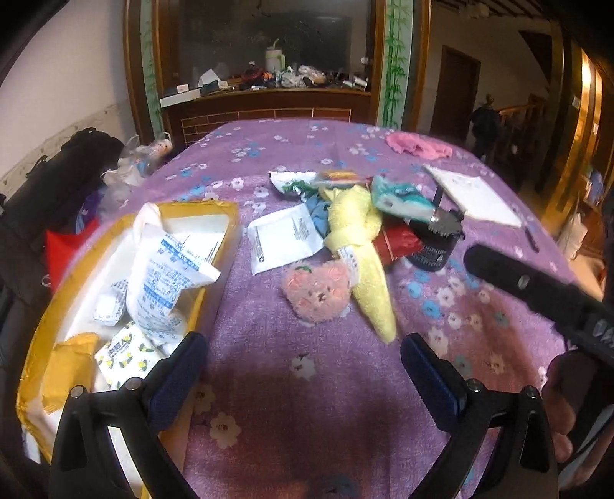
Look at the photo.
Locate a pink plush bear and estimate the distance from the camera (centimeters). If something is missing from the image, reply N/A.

(319, 294), 18 cm

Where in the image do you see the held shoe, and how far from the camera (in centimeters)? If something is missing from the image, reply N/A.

N/A

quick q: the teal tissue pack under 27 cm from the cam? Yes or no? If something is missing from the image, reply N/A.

yes

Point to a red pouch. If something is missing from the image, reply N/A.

(399, 240)

